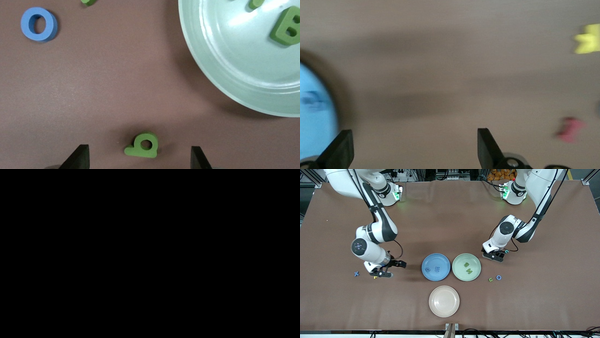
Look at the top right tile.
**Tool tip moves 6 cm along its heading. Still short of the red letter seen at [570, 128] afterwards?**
yes

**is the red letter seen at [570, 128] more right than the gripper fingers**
yes

